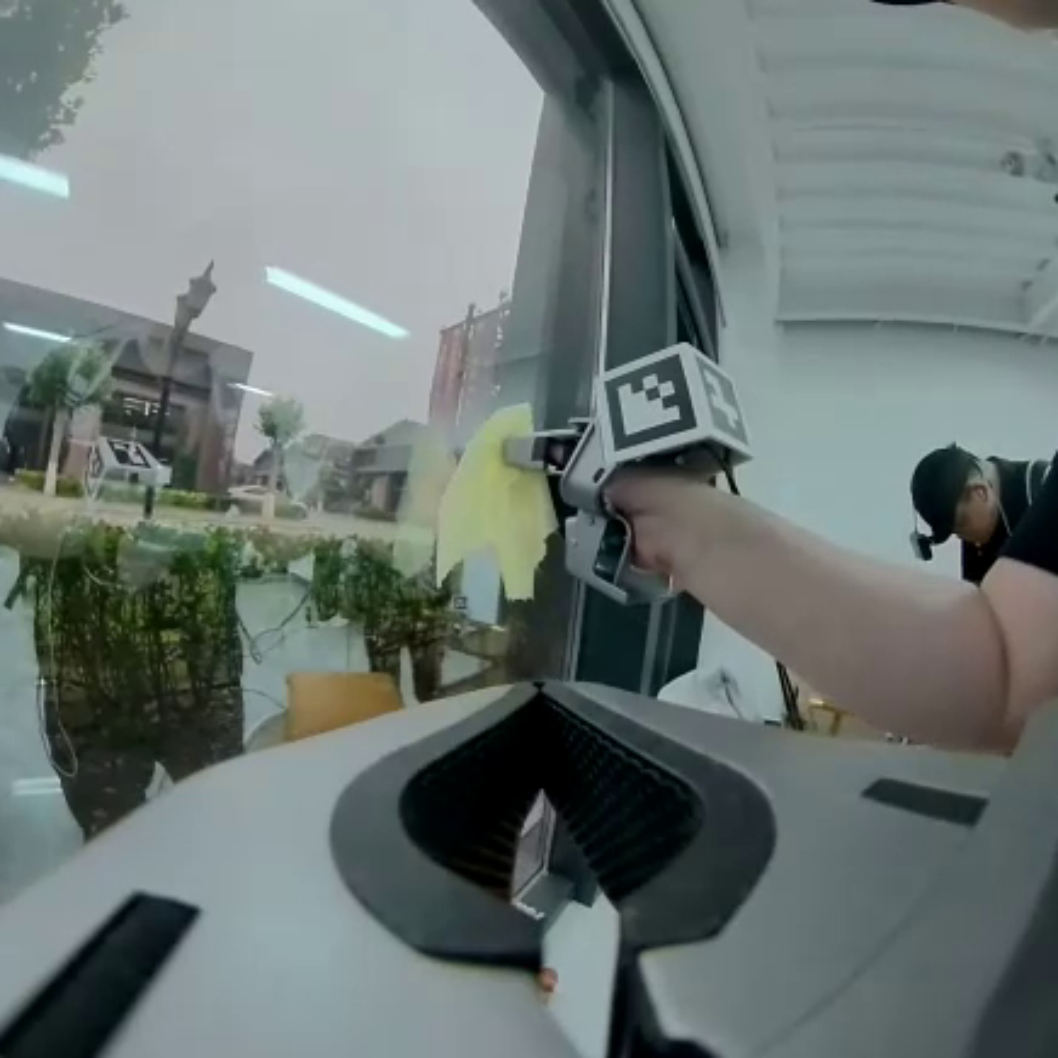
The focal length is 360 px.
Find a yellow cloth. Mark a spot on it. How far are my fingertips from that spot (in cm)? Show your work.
Where the fingertips would meet: pixel (554, 676), depth ~ 11.0 cm
Yellow cloth: pixel (493, 505), depth ~ 34.0 cm
Ahead = object depth - fingertip depth = 34.0 - 11.0 = 23.0 cm
Right of the fingertips ~ -4.1 cm
Down from the fingertips ~ -5.6 cm
Straight-line distance = sqrt(ahead**2 + right**2 + down**2) = sqrt(23.0**2 + (-4.1)**2 + (-5.6)**2) = 24.0 cm
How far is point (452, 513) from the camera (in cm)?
34.7
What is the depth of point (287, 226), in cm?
29.2
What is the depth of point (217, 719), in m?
0.259
